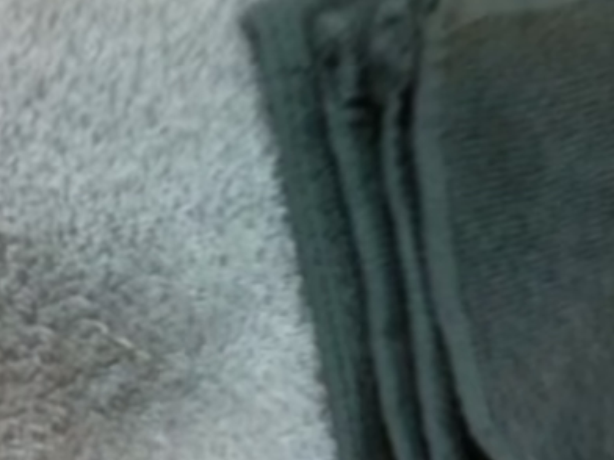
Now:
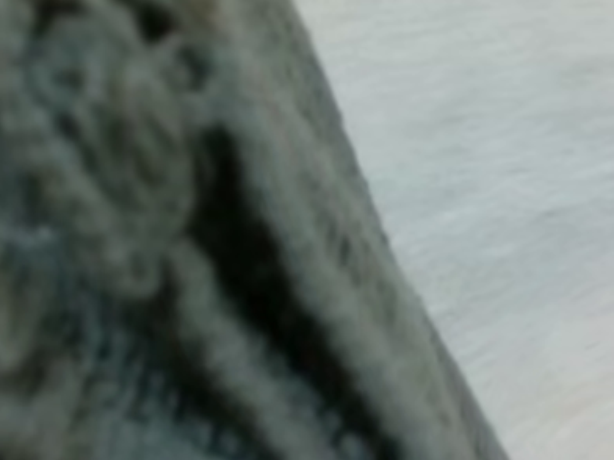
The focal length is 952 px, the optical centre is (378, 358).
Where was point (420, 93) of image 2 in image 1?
out of view
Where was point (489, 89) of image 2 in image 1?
out of view
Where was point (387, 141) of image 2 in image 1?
out of view
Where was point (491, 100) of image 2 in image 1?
out of view
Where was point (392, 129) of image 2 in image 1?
out of view
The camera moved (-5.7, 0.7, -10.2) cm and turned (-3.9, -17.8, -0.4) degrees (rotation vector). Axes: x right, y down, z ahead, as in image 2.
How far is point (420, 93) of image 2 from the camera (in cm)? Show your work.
In image 1: out of view, so can't triangulate
Depth ≈ 23.5 cm
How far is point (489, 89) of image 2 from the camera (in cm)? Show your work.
In image 1: out of view, so can't triangulate
Depth ≈ 24.3 cm
